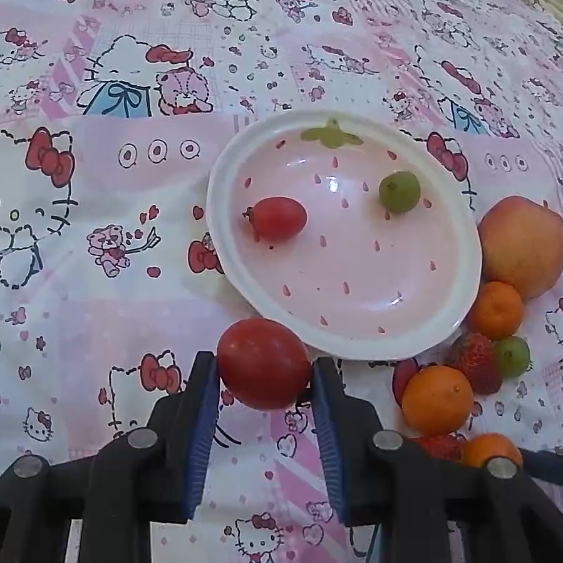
The camera sees the strawberry @ (471, 354) at a depth of 21.1 cm.
The distance between the lens and the small red tomato @ (262, 360) is 11.5 cm.
To fit around the small red tomato @ (262, 360), the fingers should spread 3.1 cm.
